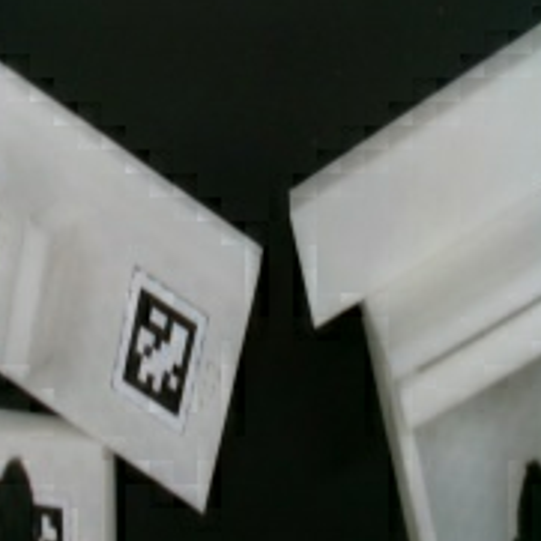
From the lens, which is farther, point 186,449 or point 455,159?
point 186,449

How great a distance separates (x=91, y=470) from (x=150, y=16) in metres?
0.089

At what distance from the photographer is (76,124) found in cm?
15.0

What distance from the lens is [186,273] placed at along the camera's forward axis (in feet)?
0.498

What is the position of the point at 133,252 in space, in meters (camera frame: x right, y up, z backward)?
(-0.045, 0.003, -0.151)

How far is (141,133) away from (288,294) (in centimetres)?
5.9

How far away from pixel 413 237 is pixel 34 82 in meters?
0.126

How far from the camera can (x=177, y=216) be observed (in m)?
0.150

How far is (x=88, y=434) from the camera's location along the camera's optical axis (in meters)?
0.162

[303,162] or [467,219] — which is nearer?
[467,219]

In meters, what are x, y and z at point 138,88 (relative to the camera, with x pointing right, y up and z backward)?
(-0.044, 0.035, -0.157)

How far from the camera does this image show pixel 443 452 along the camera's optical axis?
6.56 inches

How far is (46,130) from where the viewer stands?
0.485 feet

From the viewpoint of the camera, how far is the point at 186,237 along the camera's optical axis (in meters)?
0.151

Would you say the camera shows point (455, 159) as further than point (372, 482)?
No

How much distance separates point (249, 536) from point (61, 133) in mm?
103

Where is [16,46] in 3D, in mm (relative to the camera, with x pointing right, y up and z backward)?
(-86, 43, -156)

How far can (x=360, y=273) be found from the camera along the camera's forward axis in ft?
0.431

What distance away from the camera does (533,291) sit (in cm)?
10.4

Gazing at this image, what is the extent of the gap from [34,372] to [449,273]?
131 mm
